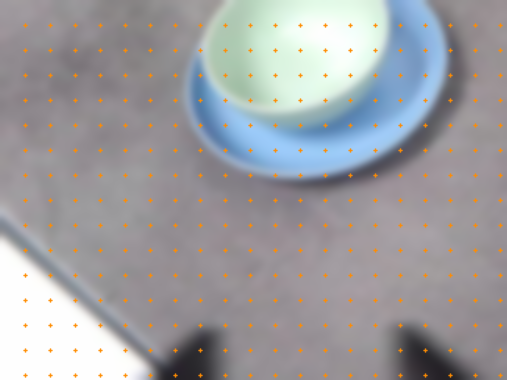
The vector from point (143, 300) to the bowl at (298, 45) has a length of 9.0 in.
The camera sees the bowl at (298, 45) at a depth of 19.3 in.
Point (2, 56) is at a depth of 23.6 in.
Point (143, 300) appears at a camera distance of 16.9 in.
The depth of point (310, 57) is 19.1 in.
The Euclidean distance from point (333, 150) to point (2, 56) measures 13.5 in.
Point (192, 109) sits 18.7 in from the camera.
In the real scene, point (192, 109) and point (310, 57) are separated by 4.0 in, point to point.
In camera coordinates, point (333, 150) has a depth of 17.4 in.
